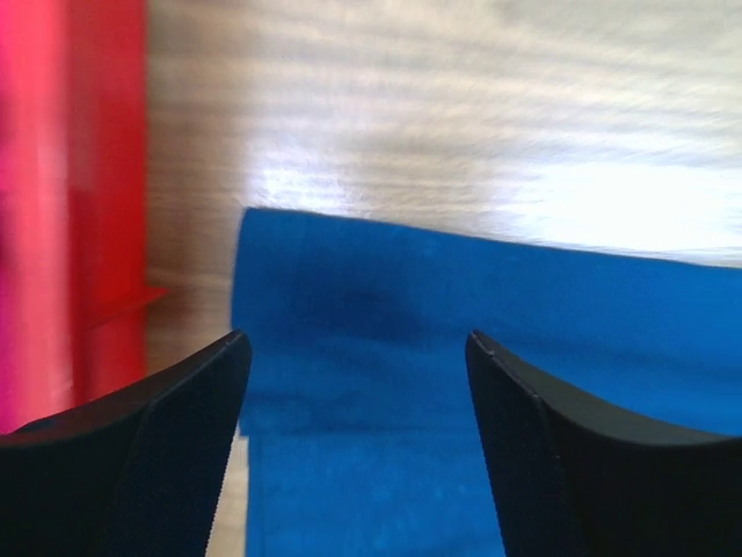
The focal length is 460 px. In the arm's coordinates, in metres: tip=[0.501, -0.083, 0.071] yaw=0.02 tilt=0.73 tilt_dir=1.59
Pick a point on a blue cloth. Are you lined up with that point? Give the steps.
Blue cloth: at (356, 312)
Going straight down, the gripper lands at: (359, 314)
Gap right in the image ≈ -0.001 m
Gap up in the image ≈ 0.000 m
Image right, in the arm's axes = (cos(yaw), sin(yaw)) = (cos(0.02), sin(0.02)) = (1.000, 0.020)
Image up, in the arm's axes = (-sin(yaw), cos(yaw)) = (-0.020, 1.000)
Move = gap right × image right + gap up × image up = -0.001 × (1.000, 0.020) + 0.000 × (-0.020, 1.000) = (-0.001, 0.000) m
Target = tip + move = (0.501, -0.083) + (-0.001, 0.000) = (0.500, -0.083) m
Length of the move = √((-0.001)² + 0.000²) = 0.001 m
Lined up (within 0.02 m)? 0.001 < 0.02, so yes
